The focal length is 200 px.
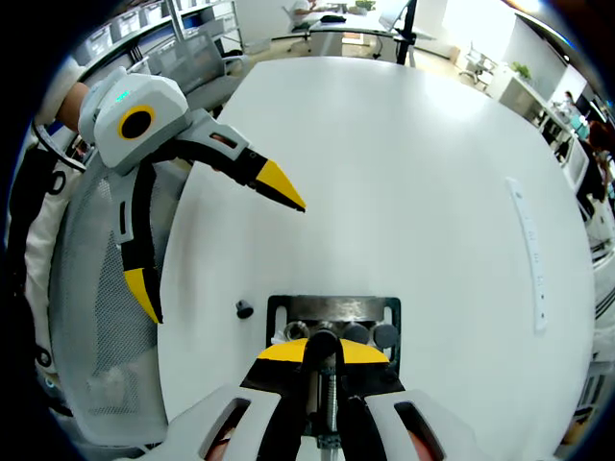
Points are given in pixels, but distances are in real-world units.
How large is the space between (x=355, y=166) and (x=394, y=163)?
0.197 feet

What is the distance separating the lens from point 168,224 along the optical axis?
25.0 centimetres

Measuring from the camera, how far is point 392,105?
1.033 feet

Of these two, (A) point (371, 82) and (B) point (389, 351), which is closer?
(B) point (389, 351)

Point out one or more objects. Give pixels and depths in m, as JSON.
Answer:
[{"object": "dark rubber stopper", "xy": [322, 342], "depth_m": 0.121}]

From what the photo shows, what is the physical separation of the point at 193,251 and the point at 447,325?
0.32 metres

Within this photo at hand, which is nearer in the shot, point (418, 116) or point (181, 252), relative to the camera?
point (181, 252)

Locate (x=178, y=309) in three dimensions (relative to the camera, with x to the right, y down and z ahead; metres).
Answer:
(-0.172, 0.081, 0.202)

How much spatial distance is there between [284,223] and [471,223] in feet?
0.84

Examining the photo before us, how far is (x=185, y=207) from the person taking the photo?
246 millimetres

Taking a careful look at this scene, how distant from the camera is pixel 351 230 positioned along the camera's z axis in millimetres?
229

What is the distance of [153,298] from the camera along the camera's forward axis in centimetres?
11.9

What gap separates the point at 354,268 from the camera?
0.22 meters

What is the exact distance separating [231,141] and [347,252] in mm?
160

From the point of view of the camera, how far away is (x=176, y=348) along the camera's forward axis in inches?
7.31

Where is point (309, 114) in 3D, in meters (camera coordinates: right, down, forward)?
(-0.013, -0.223, 0.300)

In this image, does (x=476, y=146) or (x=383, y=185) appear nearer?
(x=383, y=185)

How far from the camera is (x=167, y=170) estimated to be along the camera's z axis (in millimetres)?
240
